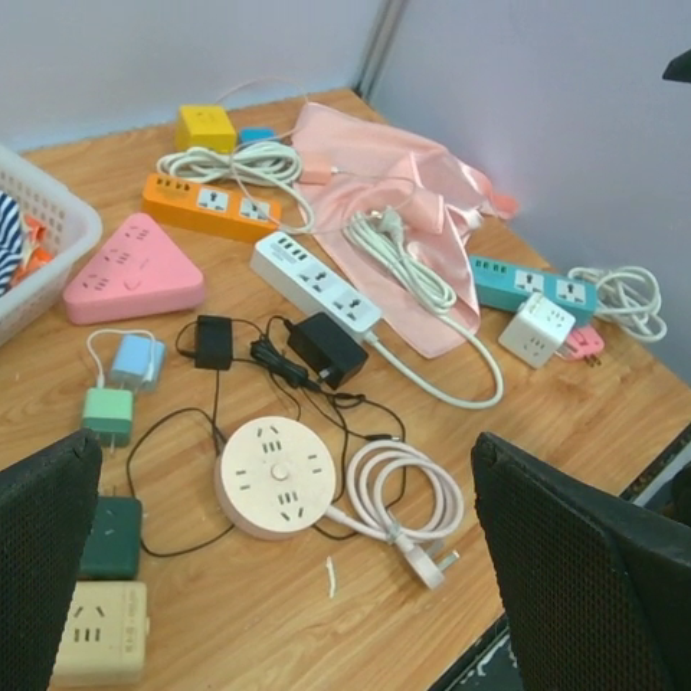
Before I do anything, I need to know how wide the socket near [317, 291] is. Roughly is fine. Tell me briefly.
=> Approximately 57 millimetres.
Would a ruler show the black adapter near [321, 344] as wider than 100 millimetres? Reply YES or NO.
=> NO
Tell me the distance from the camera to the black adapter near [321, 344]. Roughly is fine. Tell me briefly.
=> I'd estimate 624 millimetres.
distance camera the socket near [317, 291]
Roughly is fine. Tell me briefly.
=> 670 millimetres, roughly.
